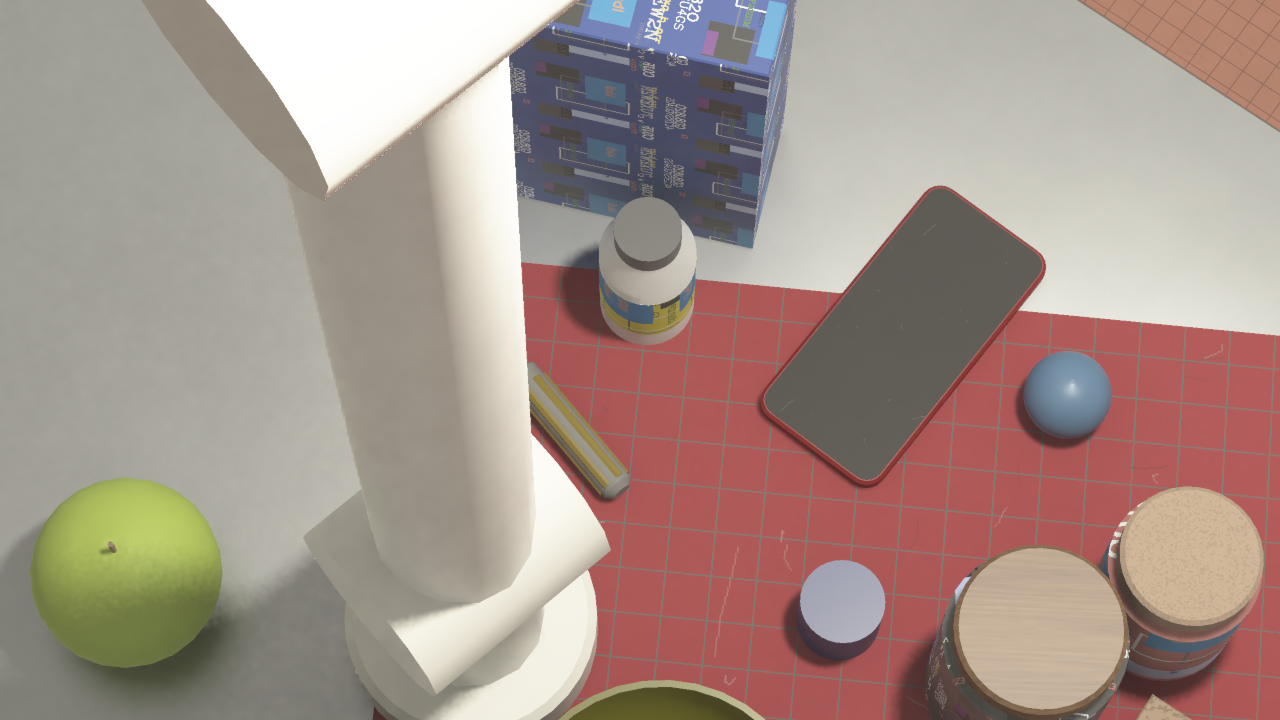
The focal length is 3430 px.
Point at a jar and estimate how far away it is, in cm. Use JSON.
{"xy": [1029, 640], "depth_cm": 142.3}
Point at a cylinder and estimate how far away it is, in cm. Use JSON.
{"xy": [840, 610], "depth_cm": 151.1}
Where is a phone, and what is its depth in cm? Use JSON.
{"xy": [902, 336], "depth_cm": 157.8}
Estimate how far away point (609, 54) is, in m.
1.420
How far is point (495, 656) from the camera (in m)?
1.458
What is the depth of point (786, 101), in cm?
162.4
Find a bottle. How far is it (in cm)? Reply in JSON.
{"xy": [647, 272], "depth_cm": 151.0}
